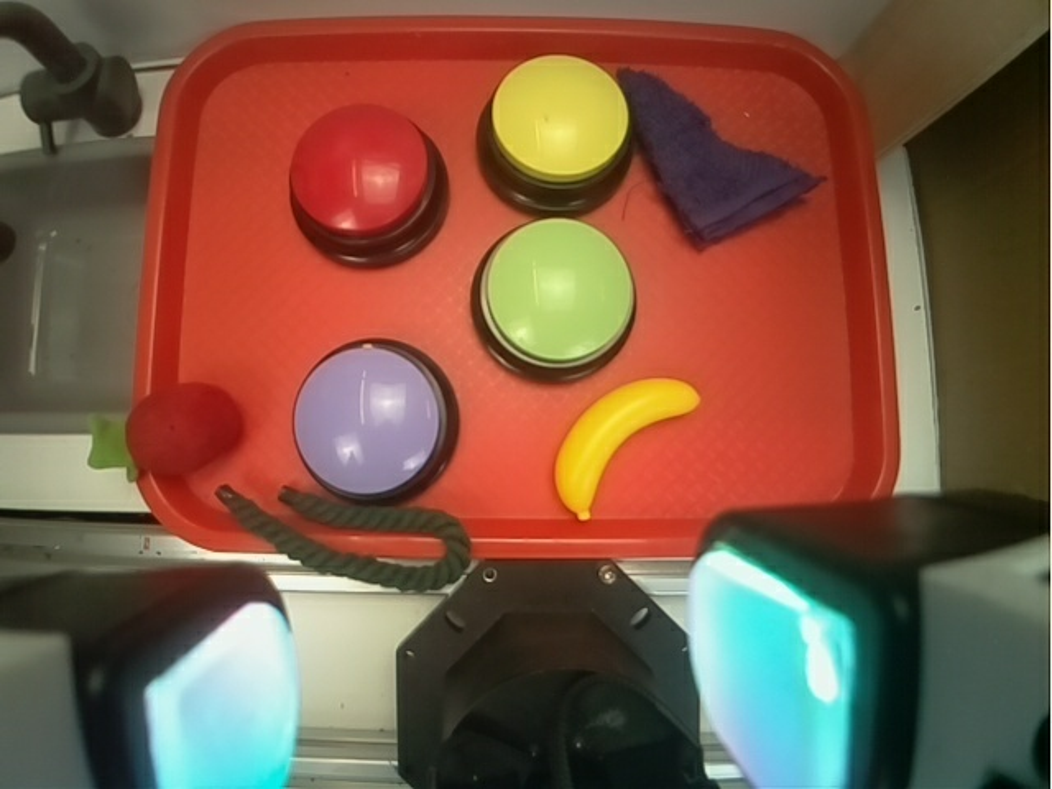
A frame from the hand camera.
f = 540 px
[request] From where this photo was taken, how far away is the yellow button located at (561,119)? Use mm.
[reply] Roughly 271 millimeters from the viewpoint.
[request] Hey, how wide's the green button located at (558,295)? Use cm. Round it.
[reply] 8 centimeters wide.
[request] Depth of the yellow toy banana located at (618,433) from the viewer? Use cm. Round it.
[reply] 27 centimeters or so.
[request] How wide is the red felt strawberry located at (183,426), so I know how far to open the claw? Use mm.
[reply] roughly 42 millimeters
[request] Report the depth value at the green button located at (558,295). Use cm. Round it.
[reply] Roughly 27 centimeters.
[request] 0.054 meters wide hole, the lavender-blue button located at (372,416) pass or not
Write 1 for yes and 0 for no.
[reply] 0
